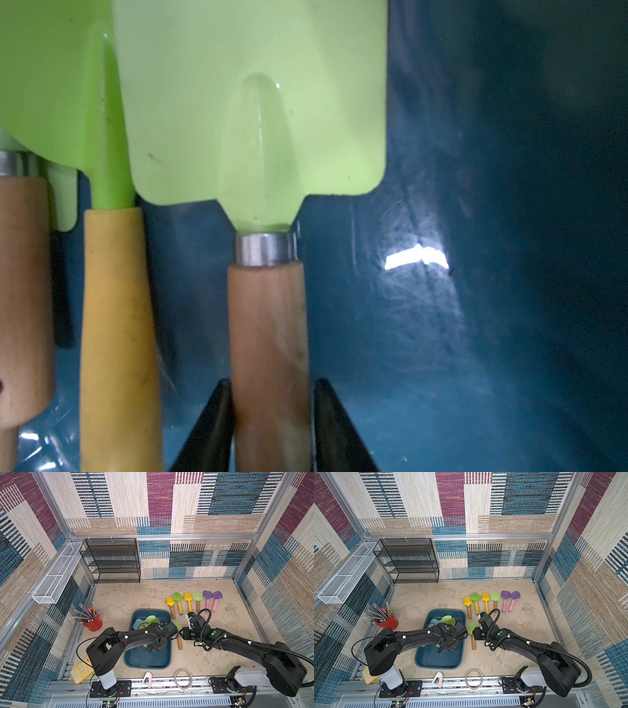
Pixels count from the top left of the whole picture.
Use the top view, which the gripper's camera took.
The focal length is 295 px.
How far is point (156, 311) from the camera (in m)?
0.12
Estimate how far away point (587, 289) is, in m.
0.08
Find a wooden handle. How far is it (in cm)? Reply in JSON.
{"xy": [2, 265], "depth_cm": 9.4}
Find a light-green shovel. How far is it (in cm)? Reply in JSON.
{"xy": [253, 96], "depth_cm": 8.0}
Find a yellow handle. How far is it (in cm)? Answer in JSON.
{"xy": [117, 312], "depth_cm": 9.1}
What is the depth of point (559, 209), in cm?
7.9
